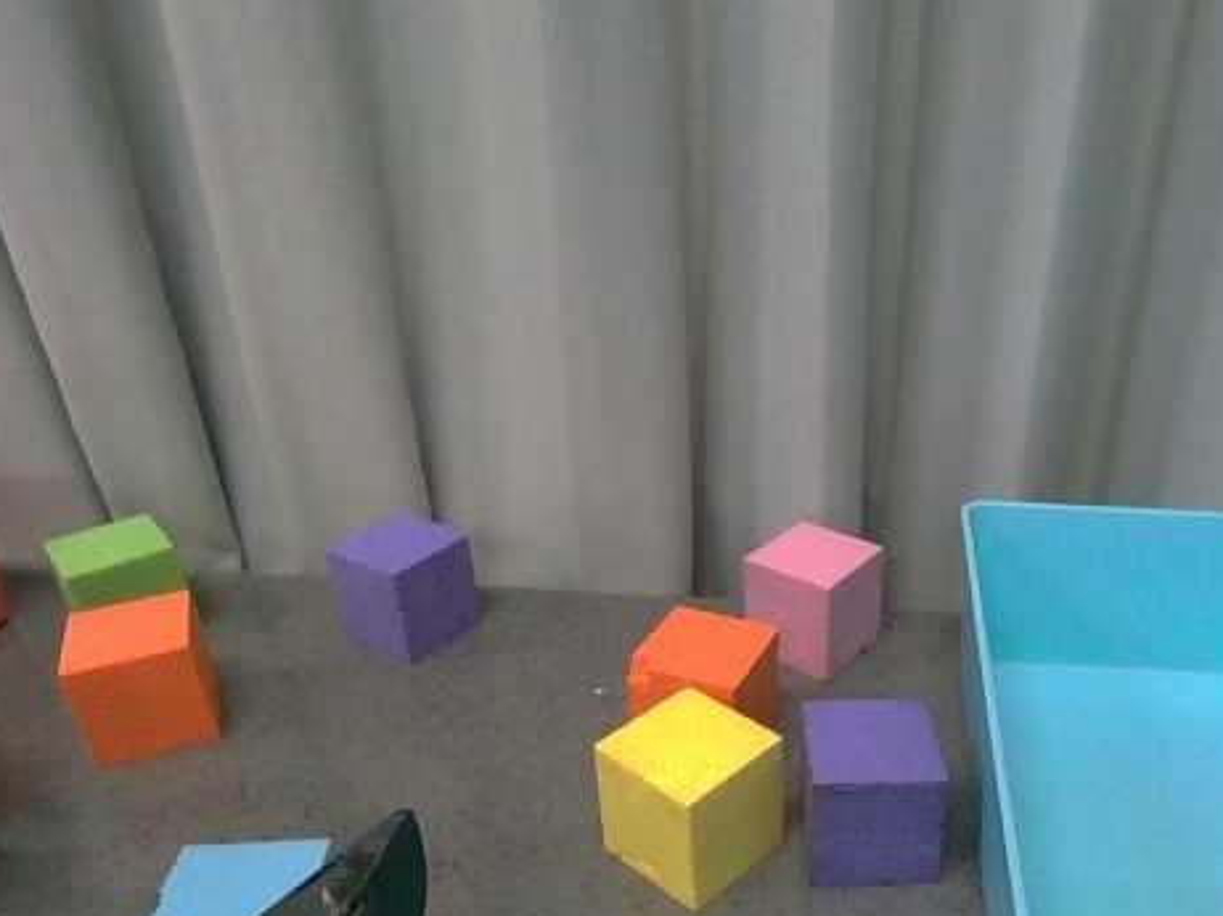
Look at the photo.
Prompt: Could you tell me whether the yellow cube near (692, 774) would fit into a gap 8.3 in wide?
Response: yep

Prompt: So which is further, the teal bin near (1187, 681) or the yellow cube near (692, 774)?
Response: the teal bin

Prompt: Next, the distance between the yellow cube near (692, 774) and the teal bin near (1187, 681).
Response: 12.7 in

